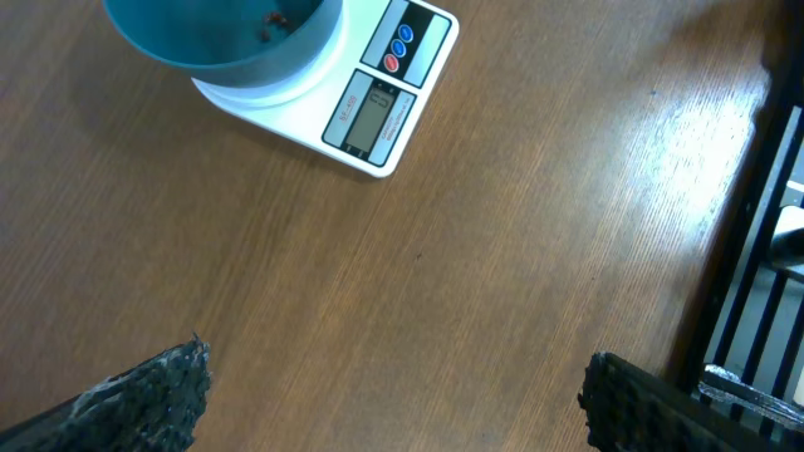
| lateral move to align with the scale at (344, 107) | left 0.047 m |
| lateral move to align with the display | left 0.019 m |
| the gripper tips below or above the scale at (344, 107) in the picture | below |
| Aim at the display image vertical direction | up |
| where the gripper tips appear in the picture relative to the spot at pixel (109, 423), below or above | above |
